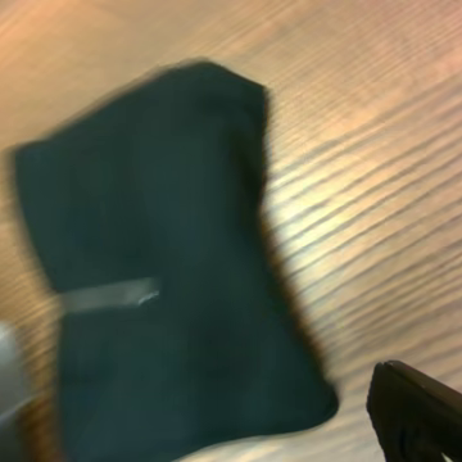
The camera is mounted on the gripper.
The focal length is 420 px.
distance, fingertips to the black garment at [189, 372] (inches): 5.3
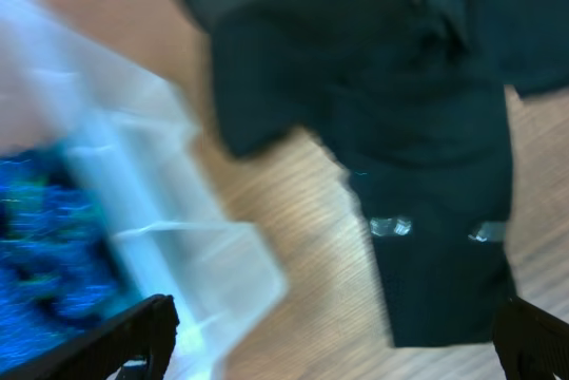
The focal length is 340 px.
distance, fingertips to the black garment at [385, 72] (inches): 6.7
